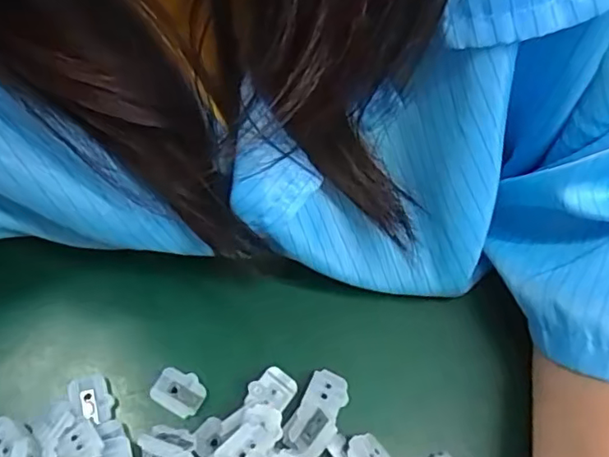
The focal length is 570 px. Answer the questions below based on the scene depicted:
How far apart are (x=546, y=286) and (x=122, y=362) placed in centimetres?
18.5

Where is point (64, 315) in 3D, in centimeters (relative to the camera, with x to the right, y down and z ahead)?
(-11.3, 4.1, 26.2)

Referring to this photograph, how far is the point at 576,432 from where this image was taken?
0.648 feet

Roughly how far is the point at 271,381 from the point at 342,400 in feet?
0.102

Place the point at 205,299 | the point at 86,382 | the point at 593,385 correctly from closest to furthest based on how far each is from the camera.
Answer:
1. the point at 593,385
2. the point at 86,382
3. the point at 205,299

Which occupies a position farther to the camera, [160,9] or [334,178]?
[334,178]

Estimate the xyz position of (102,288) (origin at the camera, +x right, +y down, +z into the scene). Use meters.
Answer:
(-0.097, 0.029, 0.269)

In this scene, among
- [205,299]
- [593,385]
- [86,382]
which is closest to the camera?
[593,385]

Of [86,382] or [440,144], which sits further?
[86,382]

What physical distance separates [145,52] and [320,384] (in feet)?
0.490

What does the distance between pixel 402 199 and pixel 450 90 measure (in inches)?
1.83

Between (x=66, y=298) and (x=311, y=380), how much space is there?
0.122 metres

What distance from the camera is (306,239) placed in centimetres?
22.7

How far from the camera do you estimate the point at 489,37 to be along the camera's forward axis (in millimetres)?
168

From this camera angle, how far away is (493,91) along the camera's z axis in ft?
0.602

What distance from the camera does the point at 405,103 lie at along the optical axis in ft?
0.677

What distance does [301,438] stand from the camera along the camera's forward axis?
0.228m

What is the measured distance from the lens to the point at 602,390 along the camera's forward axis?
0.194 m

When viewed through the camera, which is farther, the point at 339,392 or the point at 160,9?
the point at 339,392

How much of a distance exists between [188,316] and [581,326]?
0.541 feet

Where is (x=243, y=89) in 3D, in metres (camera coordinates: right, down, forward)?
(-0.022, -0.049, 0.200)

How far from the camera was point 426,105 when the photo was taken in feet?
0.658

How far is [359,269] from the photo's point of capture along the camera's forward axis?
24.1 cm
